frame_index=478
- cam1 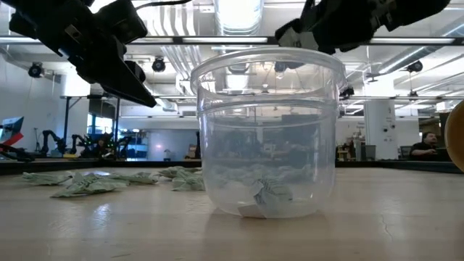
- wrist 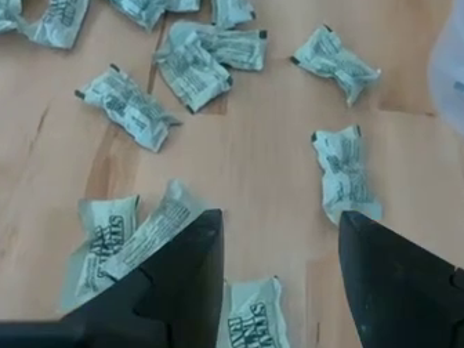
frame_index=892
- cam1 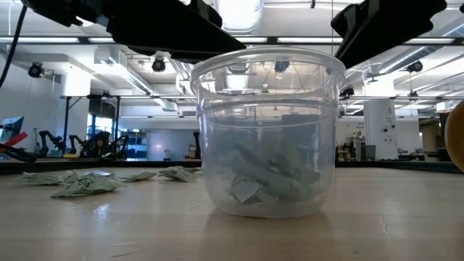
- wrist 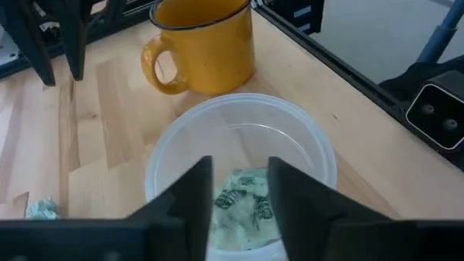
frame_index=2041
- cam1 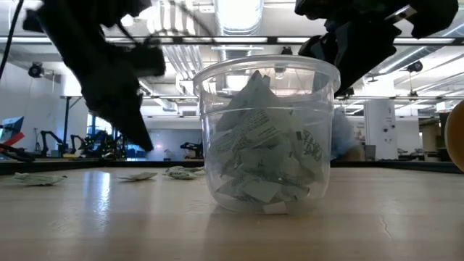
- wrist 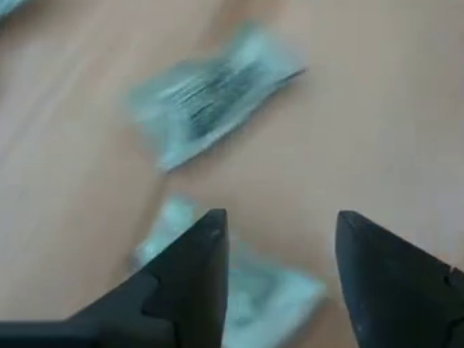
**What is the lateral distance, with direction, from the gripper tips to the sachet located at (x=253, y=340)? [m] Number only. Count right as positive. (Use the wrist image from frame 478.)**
-0.006

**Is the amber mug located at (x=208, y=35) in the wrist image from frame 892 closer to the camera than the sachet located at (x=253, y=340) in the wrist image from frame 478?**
no

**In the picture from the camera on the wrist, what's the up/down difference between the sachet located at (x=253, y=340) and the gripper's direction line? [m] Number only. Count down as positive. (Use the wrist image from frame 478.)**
+0.083

